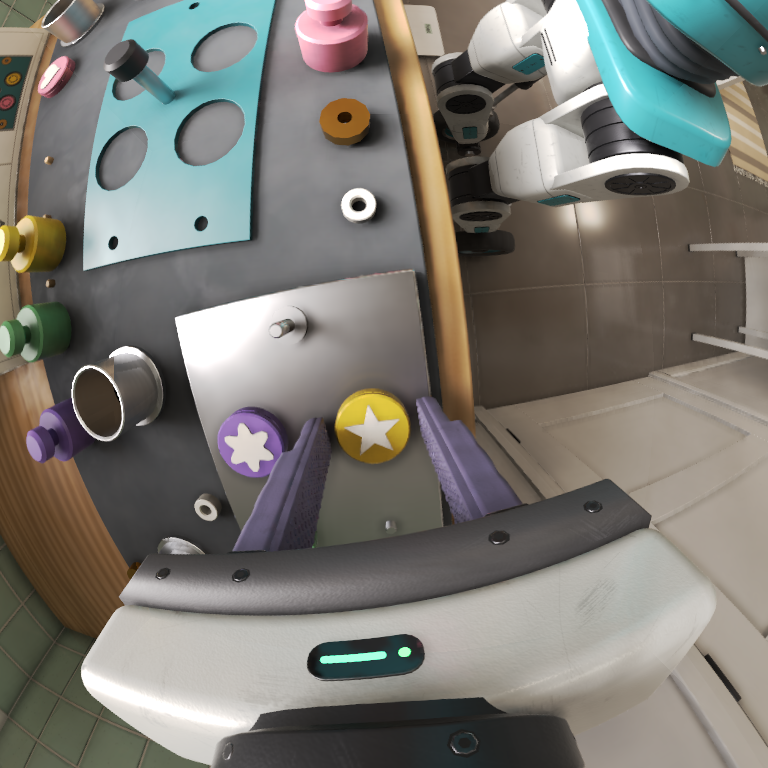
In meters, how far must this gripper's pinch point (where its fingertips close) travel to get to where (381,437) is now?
0.013

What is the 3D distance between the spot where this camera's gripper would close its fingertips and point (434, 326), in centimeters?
7.6

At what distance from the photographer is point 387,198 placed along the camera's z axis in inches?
7.35

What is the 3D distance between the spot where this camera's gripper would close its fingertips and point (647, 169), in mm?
394

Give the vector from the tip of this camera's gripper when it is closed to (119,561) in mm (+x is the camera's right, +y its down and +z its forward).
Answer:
(-287, 172, 59)

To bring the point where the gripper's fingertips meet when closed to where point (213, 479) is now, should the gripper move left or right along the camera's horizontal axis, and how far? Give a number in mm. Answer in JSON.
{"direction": "left", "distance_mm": 121}

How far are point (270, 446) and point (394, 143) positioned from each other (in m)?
0.202

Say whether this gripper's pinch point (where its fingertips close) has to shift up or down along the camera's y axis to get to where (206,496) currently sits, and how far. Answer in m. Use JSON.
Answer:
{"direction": "down", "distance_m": 0.060}

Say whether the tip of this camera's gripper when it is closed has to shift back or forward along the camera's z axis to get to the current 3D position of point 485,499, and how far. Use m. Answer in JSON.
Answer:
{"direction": "back", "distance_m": 0.111}

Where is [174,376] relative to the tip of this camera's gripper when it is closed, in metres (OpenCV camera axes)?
(-0.138, -0.031, 0.001)

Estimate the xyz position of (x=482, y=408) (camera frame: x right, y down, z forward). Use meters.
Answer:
(0.334, 0.083, 1.132)

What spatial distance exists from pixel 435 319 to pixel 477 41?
59.2 cm

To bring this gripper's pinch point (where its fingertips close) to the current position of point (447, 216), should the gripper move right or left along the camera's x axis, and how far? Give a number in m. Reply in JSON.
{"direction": "right", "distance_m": 0.048}

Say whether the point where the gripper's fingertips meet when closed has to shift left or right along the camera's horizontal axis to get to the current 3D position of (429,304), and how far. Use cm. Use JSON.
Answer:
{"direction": "right", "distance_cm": 3.4}

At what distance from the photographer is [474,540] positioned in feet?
0.220

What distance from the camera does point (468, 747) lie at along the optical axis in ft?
0.073

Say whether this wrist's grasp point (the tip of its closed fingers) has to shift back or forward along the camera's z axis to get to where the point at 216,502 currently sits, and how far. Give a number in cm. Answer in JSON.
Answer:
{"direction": "forward", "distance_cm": 2.2}

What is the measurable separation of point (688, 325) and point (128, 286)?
1.839m

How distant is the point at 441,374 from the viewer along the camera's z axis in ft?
0.752

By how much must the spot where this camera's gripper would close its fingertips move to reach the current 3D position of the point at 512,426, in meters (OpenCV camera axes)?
(0.396, 0.103, 0.781)
